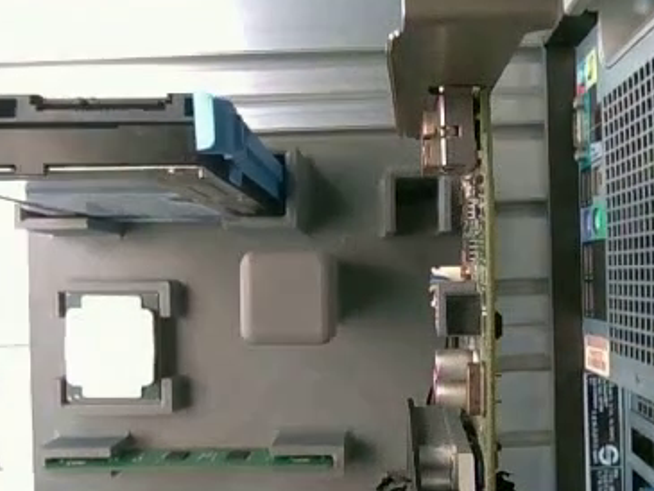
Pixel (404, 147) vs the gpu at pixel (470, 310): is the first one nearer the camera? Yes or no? No.
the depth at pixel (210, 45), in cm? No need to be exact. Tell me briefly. Looking through the camera, pixel (210, 45) is about 38 centimetres away.
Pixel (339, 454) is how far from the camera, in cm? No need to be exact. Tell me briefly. Pixel (339, 454) is at a depth of 33 centimetres.
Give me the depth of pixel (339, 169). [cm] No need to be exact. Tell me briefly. Relative to the camera, pixel (339, 169) sits at a depth of 36 centimetres.
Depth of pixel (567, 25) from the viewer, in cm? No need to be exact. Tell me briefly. Along the camera's viewing axis, pixel (567, 25) is 32 centimetres out.
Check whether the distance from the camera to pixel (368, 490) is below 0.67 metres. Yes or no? Yes.
